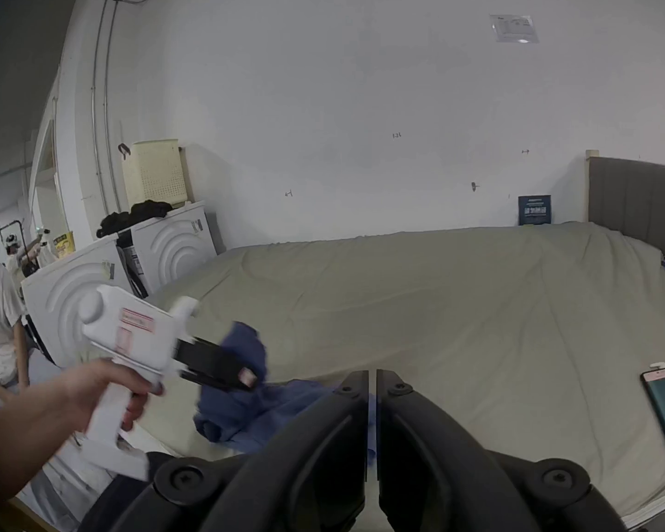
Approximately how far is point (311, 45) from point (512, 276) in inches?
56.48

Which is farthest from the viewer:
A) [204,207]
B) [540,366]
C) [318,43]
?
[204,207]

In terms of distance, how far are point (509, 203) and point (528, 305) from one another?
2.668ft

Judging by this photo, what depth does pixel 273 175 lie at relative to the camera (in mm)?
1450

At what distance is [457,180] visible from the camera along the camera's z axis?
1.096 m

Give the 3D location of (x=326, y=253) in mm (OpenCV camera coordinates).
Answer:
(-28, -50, 1092)

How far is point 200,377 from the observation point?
0.270 metres

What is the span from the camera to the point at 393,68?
99.1 cm

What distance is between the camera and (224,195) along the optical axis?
5.376ft

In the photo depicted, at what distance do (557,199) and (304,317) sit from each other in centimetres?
126.0

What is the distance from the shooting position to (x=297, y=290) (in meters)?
0.803

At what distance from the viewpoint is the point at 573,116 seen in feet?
2.378

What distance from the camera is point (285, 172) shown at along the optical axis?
141.1cm

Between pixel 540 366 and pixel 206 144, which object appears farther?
pixel 206 144

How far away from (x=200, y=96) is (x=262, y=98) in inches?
22.22

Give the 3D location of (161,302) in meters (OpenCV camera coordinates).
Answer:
(-0.721, 0.152, 0.957)

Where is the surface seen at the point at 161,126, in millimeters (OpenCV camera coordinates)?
(-1432, -1095, 1659)

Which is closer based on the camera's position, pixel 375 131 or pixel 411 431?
pixel 411 431

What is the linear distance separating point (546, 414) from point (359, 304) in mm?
473

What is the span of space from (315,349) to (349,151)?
40.97 inches

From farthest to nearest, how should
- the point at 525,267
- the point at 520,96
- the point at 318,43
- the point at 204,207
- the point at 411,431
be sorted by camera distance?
the point at 204,207, the point at 318,43, the point at 520,96, the point at 525,267, the point at 411,431

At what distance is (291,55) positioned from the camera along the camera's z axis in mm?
1130

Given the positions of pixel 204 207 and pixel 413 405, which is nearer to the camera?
pixel 413 405
